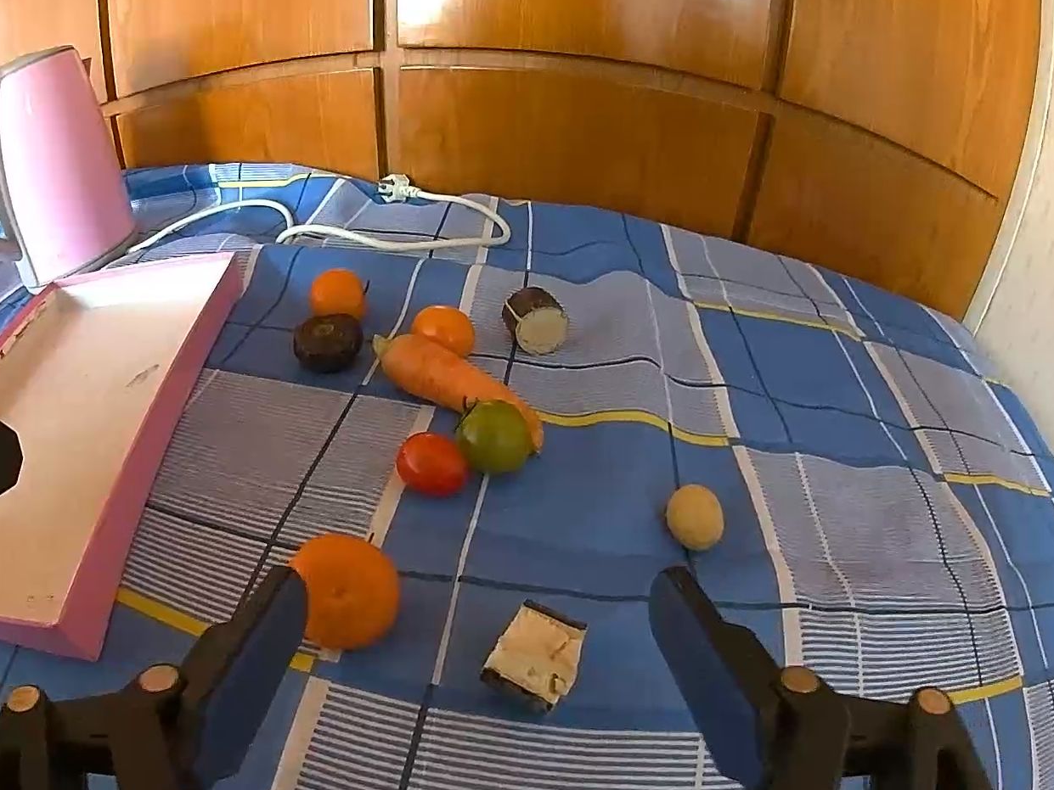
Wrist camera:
Carrying the blue checked cloth at (x=905, y=540) to the pink kettle at (x=56, y=184) means a horizontal move to the left in the frame.
Which way the blue checked cloth at (x=905, y=540) moves to reach the orange at (x=349, y=574), left or right in the image: left.
With the blue checked cloth at (x=905, y=540) as reference, camera depth of the pink kettle at (x=56, y=184): farther.
